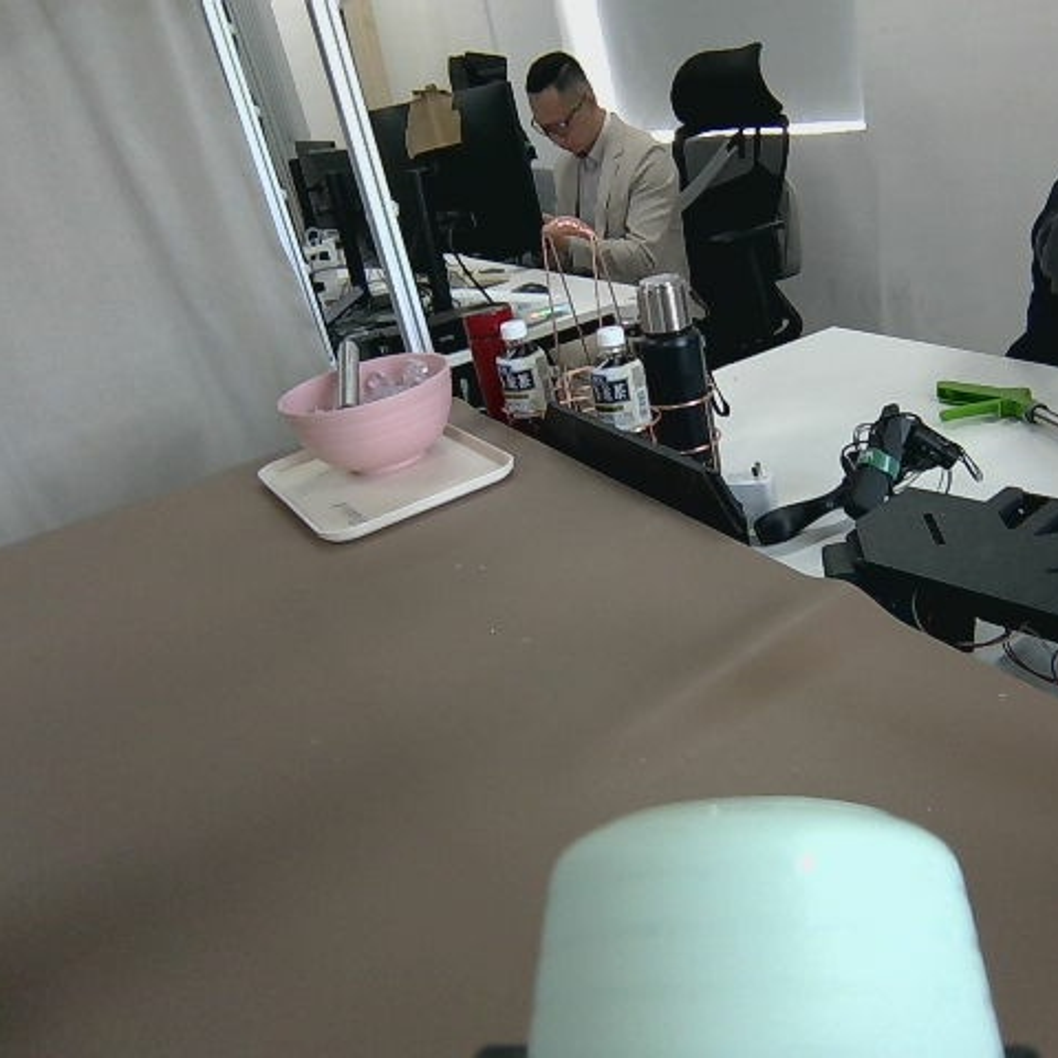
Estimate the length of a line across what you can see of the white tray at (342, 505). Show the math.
True size ≈ 26.2 cm
Edge pixels: (285, 502), (511, 465)
Size in pixels = √((511 - 285)² + (502 - 465)²) = 229 px
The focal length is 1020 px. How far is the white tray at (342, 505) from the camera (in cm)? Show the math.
Depth = focal length · true size / size in pixels = 1020 · 26.2 / 229 = 116.7 cm
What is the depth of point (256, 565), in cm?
100.1
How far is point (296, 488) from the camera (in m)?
1.17
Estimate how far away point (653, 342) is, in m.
1.15
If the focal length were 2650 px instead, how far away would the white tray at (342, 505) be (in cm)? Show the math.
Depth = focal length · true size / size in pixels = 2650 · 26.2 / 229 = 303.2 cm
